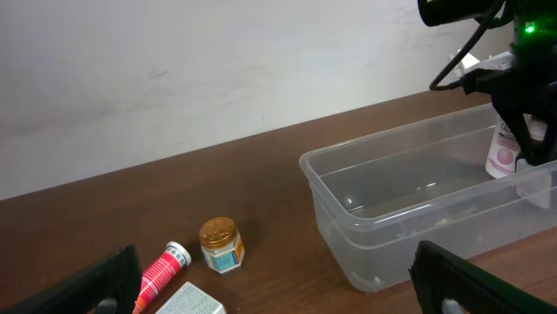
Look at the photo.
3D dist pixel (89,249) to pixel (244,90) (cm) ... 39.2
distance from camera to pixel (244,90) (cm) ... 60.0
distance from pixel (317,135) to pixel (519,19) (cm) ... 37.9
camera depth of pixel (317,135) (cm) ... 59.2
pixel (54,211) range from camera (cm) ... 48.6
